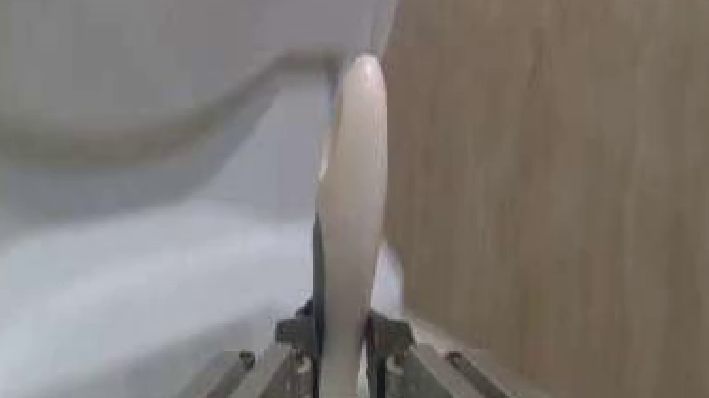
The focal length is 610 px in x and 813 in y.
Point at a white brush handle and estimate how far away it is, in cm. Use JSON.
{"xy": [353, 185], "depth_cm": 21.1}
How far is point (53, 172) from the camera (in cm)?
30.6
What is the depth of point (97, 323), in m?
0.286
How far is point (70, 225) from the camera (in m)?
0.313
